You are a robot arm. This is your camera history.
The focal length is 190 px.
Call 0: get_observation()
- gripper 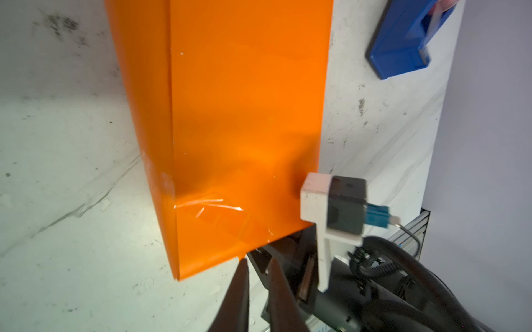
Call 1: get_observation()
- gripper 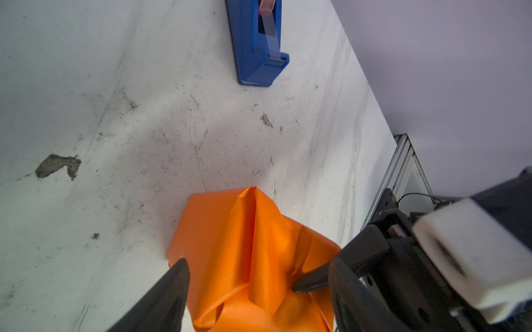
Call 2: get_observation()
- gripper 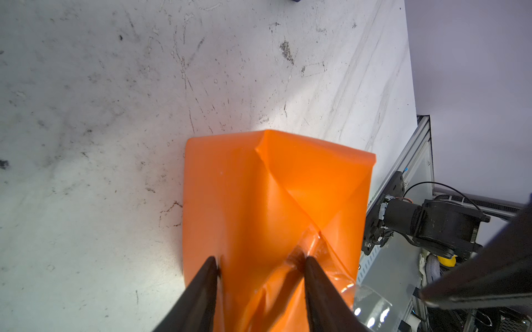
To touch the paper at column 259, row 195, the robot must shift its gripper 0 cm to the left, 4 cm up and 0 cm back.
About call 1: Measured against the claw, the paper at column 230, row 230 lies left.
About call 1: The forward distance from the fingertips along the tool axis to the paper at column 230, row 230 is 4 cm.
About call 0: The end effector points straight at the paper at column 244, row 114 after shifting 1 cm to the left and 6 cm up.
